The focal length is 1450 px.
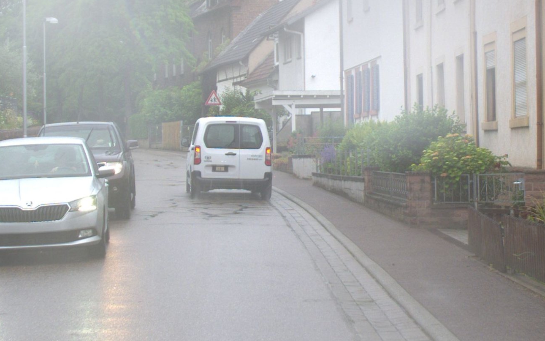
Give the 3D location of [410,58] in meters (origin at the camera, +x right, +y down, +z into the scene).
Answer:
(4.21, -3.39, 44.06)

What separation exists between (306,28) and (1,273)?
4771cm

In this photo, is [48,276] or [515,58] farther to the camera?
[515,58]

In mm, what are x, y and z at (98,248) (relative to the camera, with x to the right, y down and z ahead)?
(-1999, 888, 16665)

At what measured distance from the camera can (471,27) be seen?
2936cm

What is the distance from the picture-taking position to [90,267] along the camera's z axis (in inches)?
631

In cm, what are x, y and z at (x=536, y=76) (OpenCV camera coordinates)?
(416, -147, 2281)

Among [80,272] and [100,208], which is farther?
[100,208]

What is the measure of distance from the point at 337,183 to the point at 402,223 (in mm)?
12253

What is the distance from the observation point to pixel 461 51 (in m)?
30.8

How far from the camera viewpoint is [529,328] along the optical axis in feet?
35.6

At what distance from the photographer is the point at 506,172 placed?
82.6 feet

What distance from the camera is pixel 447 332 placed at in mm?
10818

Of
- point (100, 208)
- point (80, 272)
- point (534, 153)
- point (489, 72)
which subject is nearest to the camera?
point (80, 272)

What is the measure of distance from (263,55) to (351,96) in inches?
944

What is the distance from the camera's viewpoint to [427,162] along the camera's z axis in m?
25.9

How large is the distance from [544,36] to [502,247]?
7451 millimetres

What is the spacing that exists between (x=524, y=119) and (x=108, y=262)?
366 inches

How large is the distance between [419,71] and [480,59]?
924cm

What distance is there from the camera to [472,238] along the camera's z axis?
1970 centimetres

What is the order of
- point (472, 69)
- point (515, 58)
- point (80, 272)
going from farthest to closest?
point (472, 69), point (515, 58), point (80, 272)

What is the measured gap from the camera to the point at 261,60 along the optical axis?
76235 millimetres

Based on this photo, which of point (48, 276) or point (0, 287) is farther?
point (48, 276)
